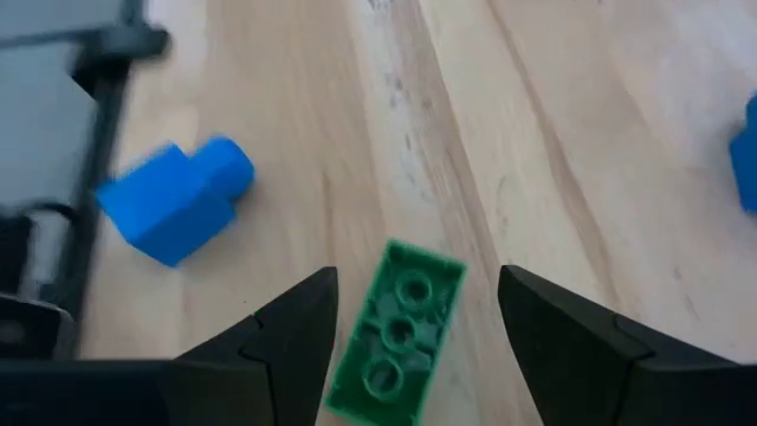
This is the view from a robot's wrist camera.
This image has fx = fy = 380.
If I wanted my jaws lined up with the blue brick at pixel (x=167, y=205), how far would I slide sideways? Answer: It comes to 9.6cm to the left.
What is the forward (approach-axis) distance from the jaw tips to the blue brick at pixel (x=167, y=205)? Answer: 4.9cm from the fingertips.
